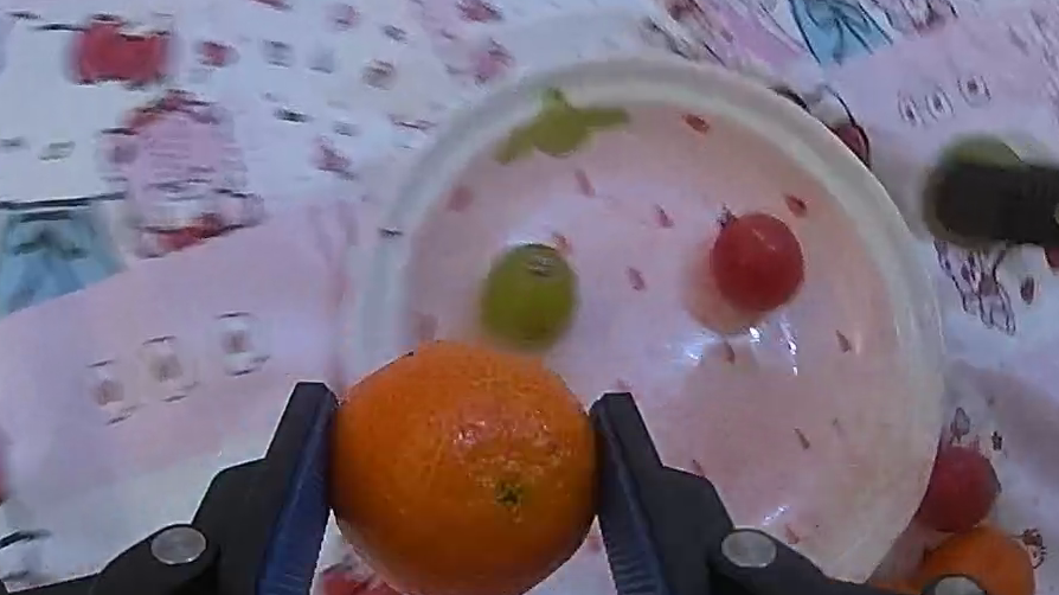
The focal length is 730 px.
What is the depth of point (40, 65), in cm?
24.4
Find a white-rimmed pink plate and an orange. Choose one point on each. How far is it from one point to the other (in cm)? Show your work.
White-rimmed pink plate: at (808, 413), depth ≈ 22.4 cm
Orange: at (459, 449), depth ≈ 9.8 cm
Difference in the image plane ≈ 12.4 cm
Depth difference = 22.4 - 9.8 = 12.6 cm
Distance = √(difference in the image plane² + depth difference²) = √(12.4² + 12.6²) = 17.7 cm
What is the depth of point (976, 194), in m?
0.14
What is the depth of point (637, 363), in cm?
23.0
